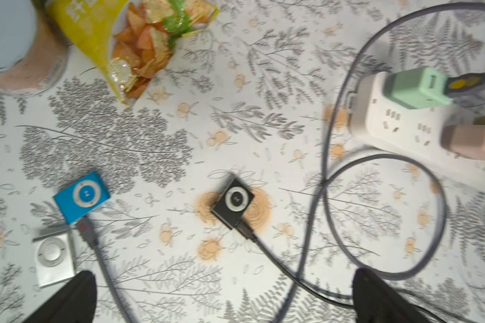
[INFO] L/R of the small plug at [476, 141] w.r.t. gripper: right
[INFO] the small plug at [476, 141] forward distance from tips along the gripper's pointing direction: 170 mm
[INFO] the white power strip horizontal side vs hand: right
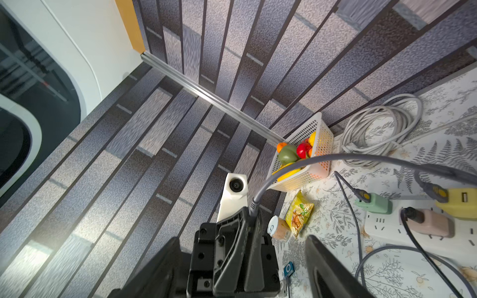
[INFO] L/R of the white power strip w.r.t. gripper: right
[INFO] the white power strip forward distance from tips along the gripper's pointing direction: 158 mm
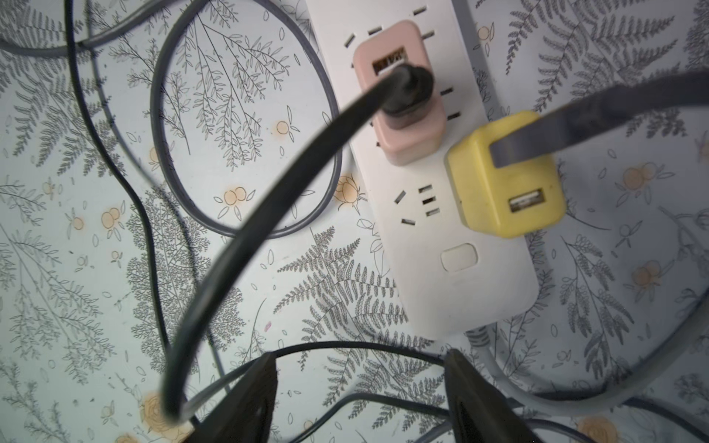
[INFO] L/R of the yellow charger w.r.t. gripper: right
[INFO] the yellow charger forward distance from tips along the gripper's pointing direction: 22 mm
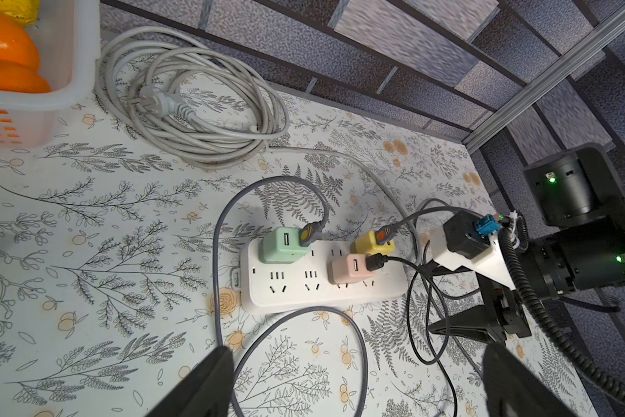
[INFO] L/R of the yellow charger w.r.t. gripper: right
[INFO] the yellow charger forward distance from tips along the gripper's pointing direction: 246 mm
